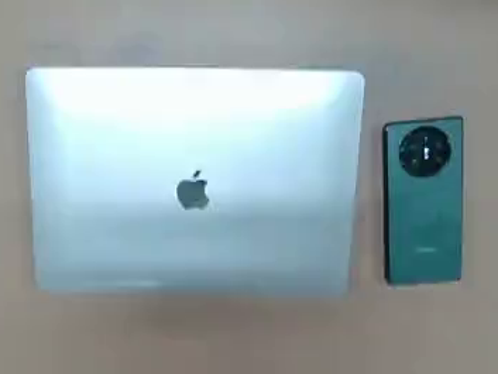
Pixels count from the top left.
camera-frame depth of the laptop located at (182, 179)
51.4 cm.
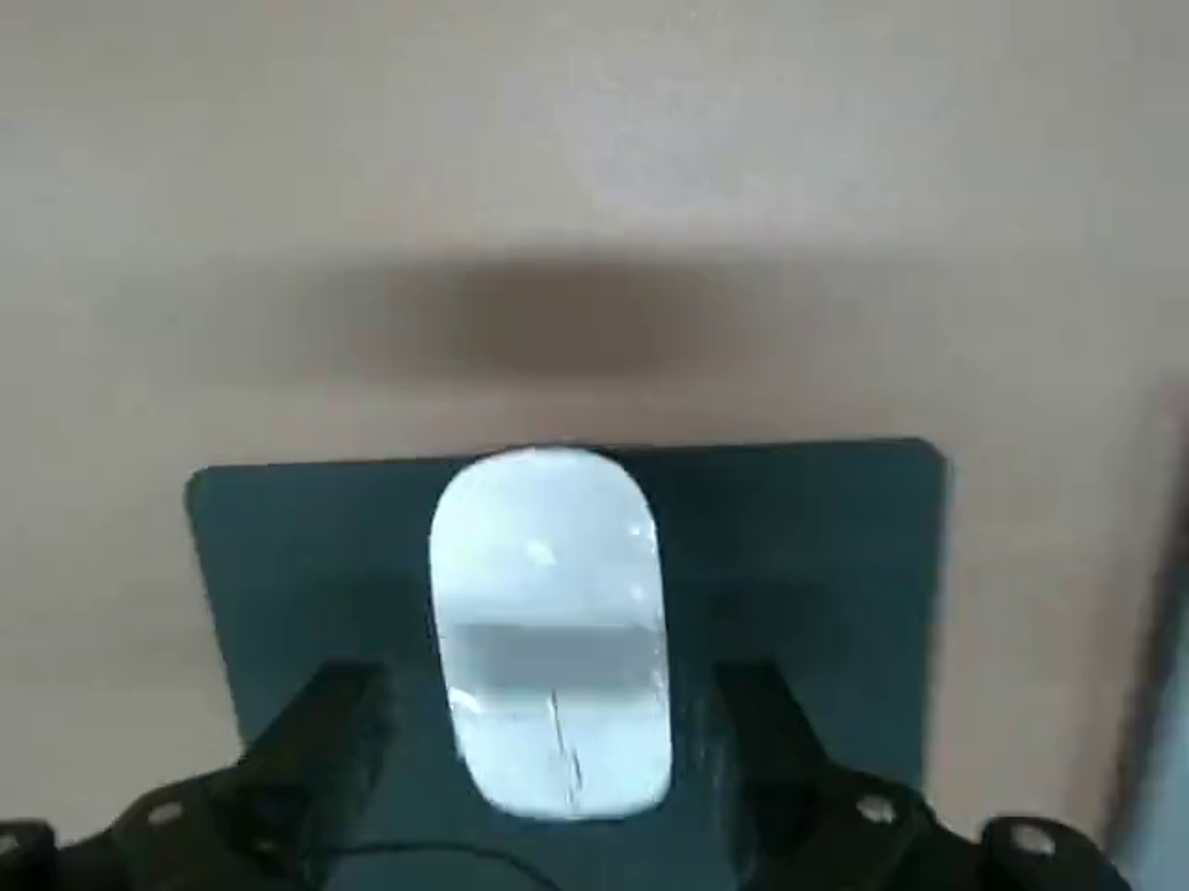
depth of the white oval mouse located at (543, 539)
17.3 cm.
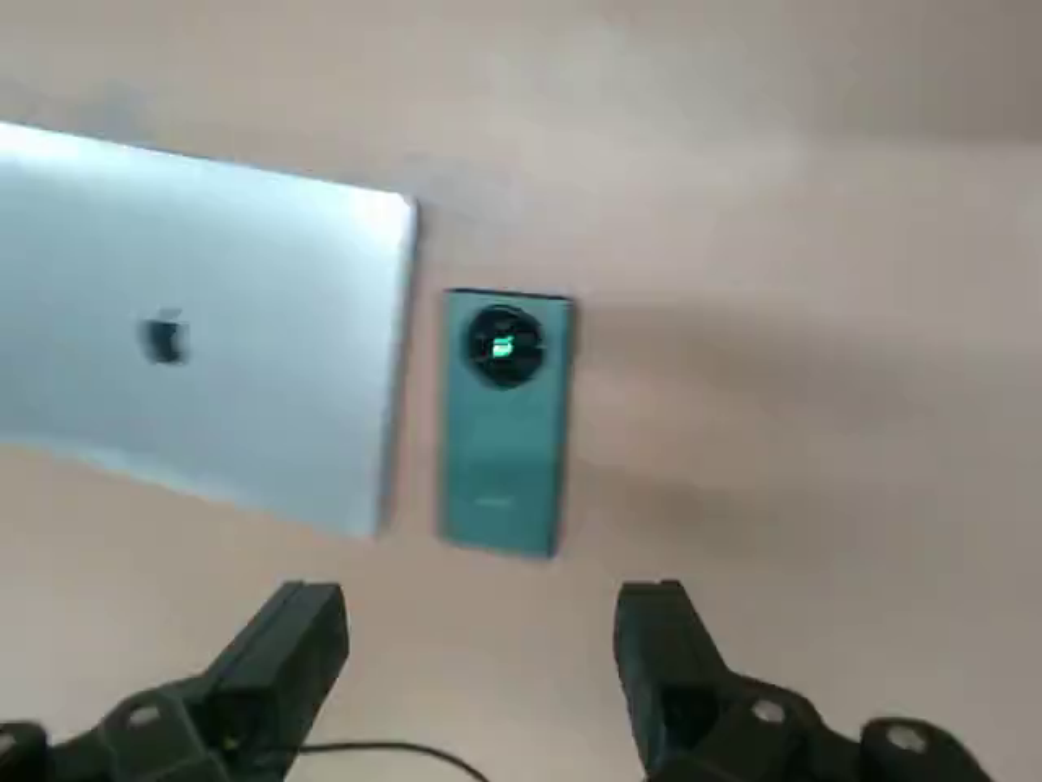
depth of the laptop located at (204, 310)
38.0 cm.
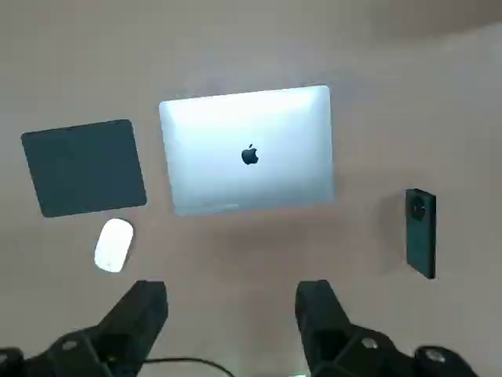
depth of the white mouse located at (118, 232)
58.2 cm.
